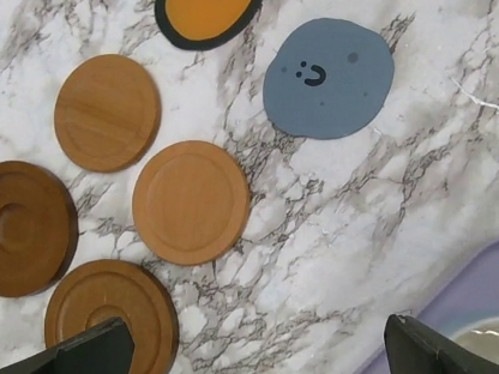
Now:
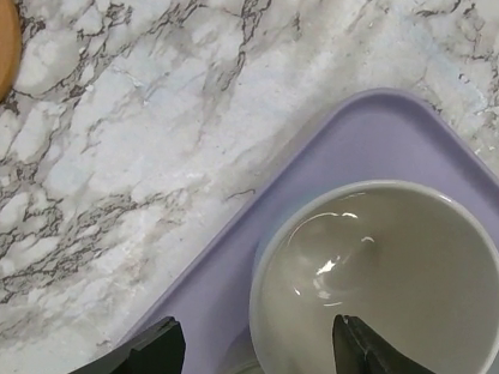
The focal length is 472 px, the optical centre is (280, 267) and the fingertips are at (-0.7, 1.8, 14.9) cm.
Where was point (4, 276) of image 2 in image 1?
[221, 367]
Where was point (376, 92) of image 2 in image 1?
out of view
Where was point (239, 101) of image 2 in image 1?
[400, 243]
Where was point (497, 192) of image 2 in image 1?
out of view
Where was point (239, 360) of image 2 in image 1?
out of view
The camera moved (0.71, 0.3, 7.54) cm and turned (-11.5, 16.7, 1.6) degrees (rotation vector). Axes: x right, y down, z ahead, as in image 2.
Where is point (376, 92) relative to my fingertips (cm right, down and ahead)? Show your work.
Match in image 1: out of view, so can't triangulate
Depth ≈ 22.4 cm
Right of the camera = (x − centre x) × depth / focal length = (376 − 280) × 22.4 / 472 = 4.6 cm
Down from the camera = (y − centre y) × depth / focal length = (92 − 267) × 22.4 / 472 = -8.3 cm
From the fingertips = (right, down, depth) − fingertips = (4.6, -8.3, 22.4) − (-0.7, 1.8, 14.9) = (5.3, -10.1, 7.5) cm
Between the fingers? no
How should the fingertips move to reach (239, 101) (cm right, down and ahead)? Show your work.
Match in image 1: (400, 243)
Lens distortion: small
With the camera's turn undone = (400, 243) rotated by (11.5, -16.7, -1.6) degrees = (259, 146)
Shift in y = 146 − 101 = 45 px
Pixels from centre = 146 − 267 = -121 px
Depth = (focal length × move down − pixels from centre × move ahead) / shift = (472 × 0.3 − (-121) × 7.54) / 45 = (141.6 − (-912.34)) / 45 = 1053.94 / 45 = 23.4 cm
Right of the camera = (x − centre x) × depth / focal length = (239 − 280) × 23.4 / 472 = -2.0 cm
Down from the camera = (y − centre y) × depth / focal length = (101 − 267) × 23.4 / 472 = -8.2 cm
From the fingertips = (right, down, depth) − fingertips = (-2.0, -8.2, 23.4) − (-0.7, 1.8, 14.9) = (-1.3, -10.0, 8.5) cm
Between the fingers? no
